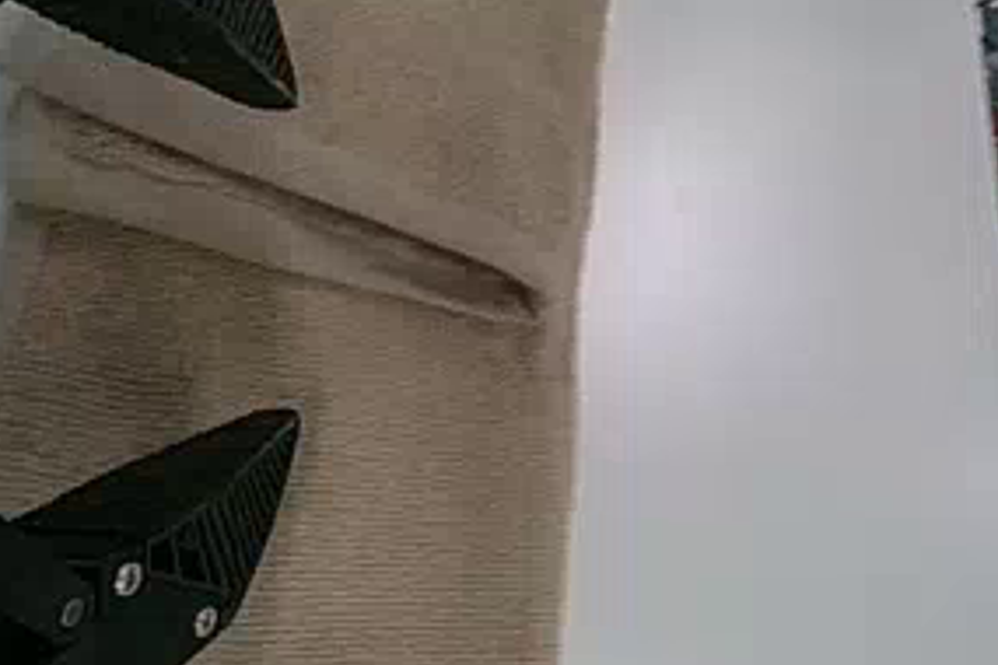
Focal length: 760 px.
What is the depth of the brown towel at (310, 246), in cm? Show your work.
Actual size ≈ 16.1 cm
Edge pixels: (18, 218), (575, 273)
Size in pixels = √((575 − 18)² + (273 − 218)²) = 560 px
Distance = focal length × actual size / size in pixels = 760 × 16.1 / 560 = 21.9 cm
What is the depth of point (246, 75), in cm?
17.5
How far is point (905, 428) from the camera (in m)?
0.397
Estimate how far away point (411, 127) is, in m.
0.246
